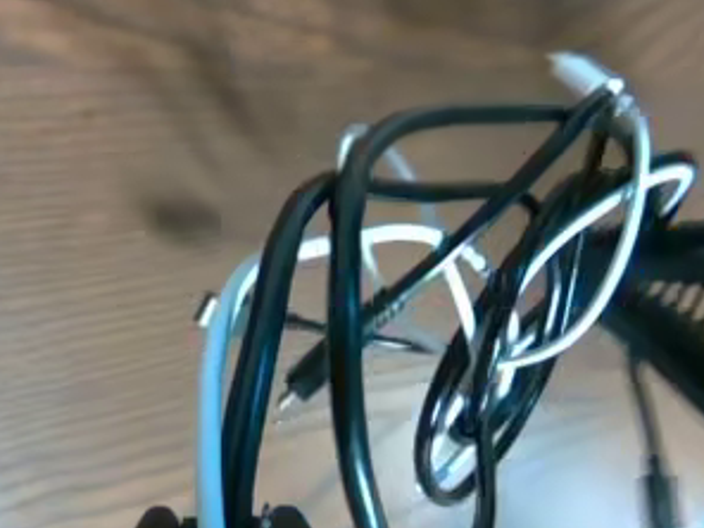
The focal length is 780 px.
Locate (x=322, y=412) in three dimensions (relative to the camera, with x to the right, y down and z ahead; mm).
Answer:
(-16, 73, 382)

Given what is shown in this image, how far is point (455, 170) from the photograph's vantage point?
0.427m

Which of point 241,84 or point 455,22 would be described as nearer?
point 241,84

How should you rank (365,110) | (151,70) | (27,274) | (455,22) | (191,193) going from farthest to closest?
(455,22), (365,110), (191,193), (151,70), (27,274)

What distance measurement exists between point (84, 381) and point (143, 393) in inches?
1.11

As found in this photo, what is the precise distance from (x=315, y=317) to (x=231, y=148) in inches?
3.51

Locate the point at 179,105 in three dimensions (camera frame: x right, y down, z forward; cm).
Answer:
(-6.6, -6.0, 28.9)

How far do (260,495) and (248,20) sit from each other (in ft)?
0.697

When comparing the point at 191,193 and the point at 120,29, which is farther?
the point at 191,193

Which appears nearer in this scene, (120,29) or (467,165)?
(120,29)

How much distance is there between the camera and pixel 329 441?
0.388 meters

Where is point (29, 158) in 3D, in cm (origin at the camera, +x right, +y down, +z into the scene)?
(-10.8, -3.6, 24.7)

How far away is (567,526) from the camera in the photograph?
615 mm

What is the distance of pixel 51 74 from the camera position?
24.7 cm

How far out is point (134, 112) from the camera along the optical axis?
275mm

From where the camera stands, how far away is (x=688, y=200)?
67.4 centimetres

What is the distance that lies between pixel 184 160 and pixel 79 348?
0.082 metres

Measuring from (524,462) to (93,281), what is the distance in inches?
14.39

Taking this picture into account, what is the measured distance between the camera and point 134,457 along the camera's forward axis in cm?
30.0

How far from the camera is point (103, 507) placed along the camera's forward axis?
0.959 ft

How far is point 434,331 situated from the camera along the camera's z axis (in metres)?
0.412

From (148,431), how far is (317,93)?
16.2cm

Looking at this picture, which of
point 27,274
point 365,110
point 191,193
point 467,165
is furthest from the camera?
point 467,165
